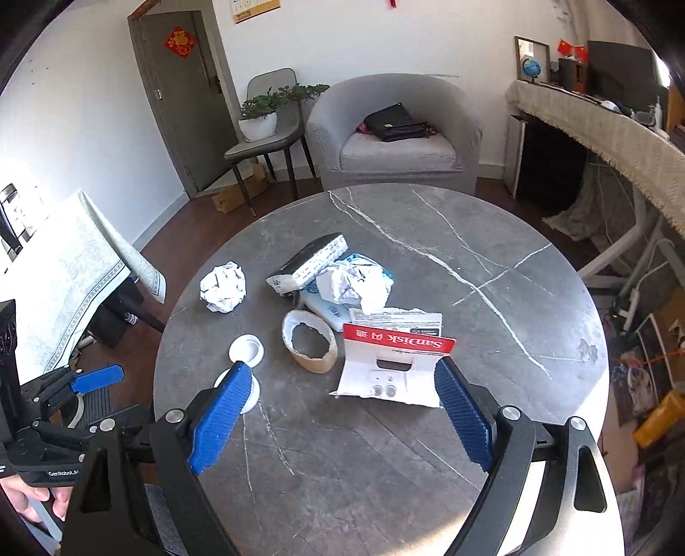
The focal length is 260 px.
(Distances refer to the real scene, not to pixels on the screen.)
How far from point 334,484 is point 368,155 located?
1.06m

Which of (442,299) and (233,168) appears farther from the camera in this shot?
(233,168)

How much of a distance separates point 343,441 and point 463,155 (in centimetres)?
105.8

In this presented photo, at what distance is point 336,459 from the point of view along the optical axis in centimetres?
15.2

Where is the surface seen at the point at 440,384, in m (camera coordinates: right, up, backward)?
(0.043, -0.042, -0.103)

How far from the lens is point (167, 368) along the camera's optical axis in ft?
0.73

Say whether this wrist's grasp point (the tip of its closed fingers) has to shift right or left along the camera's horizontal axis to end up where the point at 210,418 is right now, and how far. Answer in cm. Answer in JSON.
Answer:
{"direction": "left", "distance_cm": 4.6}

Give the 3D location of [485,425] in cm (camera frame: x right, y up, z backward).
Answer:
(4.5, -4.3, -6.5)

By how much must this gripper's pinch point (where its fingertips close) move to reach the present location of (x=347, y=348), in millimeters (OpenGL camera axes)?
(3, -8, -59)

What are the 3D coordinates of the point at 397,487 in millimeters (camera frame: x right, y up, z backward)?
(36, -129, -131)

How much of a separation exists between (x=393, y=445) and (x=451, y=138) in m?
1.14

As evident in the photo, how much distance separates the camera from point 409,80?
1035 millimetres

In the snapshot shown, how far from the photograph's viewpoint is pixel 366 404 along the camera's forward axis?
0.580 ft

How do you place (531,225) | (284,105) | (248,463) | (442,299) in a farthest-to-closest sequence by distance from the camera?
(284,105) > (531,225) > (442,299) > (248,463)

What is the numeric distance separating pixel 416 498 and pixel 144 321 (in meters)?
0.92

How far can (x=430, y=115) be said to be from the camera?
39.83 inches

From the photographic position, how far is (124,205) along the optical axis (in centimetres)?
142.6

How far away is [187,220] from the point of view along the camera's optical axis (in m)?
1.74

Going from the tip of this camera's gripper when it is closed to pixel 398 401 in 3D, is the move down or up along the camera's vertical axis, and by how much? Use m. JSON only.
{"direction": "down", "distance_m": 0.045}

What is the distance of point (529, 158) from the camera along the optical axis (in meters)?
1.01

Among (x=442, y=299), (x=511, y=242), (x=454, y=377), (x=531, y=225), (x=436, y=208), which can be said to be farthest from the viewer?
(x=531, y=225)

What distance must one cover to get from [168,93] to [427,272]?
2.58m

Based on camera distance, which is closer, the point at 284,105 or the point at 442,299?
the point at 442,299

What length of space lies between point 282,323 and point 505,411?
0.18 m

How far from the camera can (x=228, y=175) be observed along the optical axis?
2274 mm

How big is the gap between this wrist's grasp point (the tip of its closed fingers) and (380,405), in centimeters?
7.1

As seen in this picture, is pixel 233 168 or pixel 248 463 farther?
pixel 233 168
